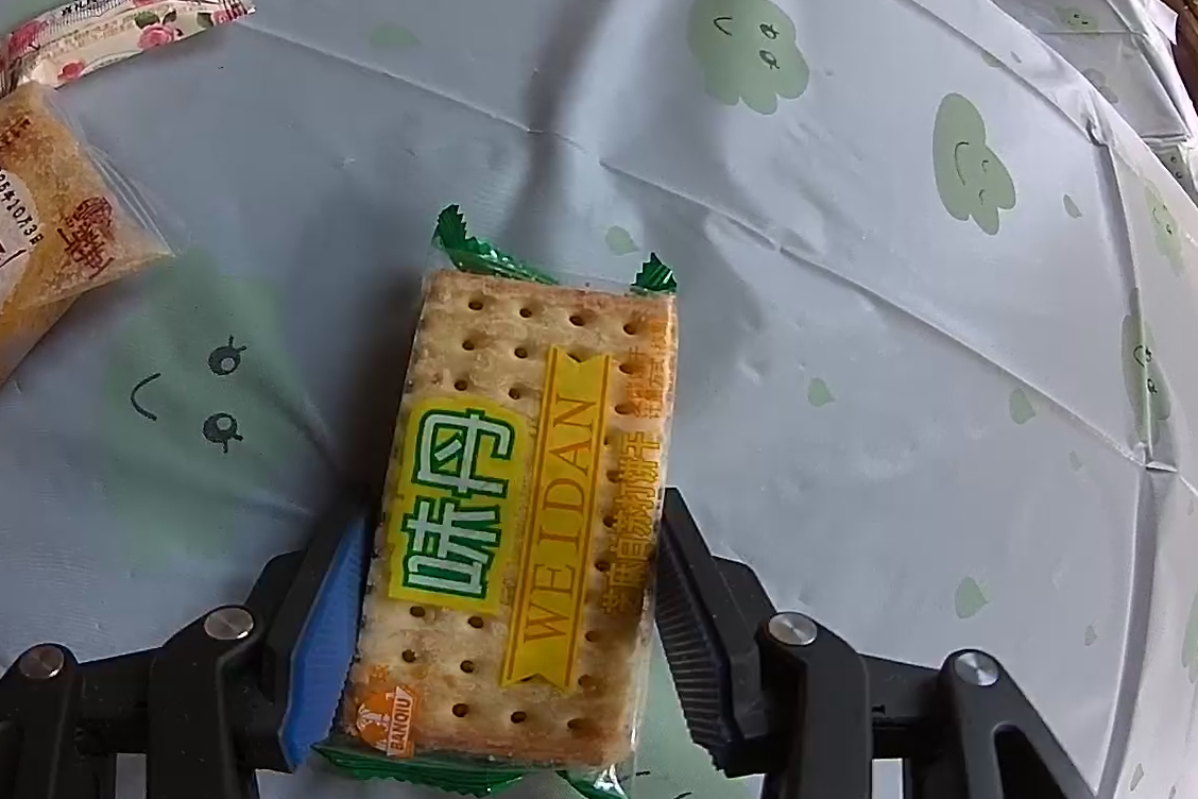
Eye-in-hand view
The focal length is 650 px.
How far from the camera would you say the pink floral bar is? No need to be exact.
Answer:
5 inches
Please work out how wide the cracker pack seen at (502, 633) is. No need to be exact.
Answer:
2 inches
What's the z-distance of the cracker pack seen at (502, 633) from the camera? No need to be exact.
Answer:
4 inches
